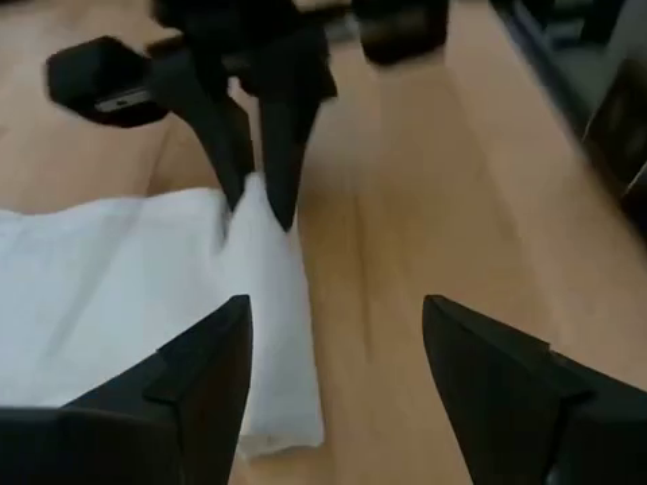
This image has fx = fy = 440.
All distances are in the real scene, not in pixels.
How far are the point at (8, 341) and the point at (37, 109) from each other? Round it. Spell it out. Twenty-two centimetres
Which is the more distant of the point at (483, 303) and the point at (178, 371)? The point at (483, 303)
Farther one, the point at (37, 109) or the point at (554, 357)? The point at (37, 109)
Could you tell me how far apart the point at (140, 227) and the point at (178, 371) really are? Round it. Spell it out. Eighteen centimetres
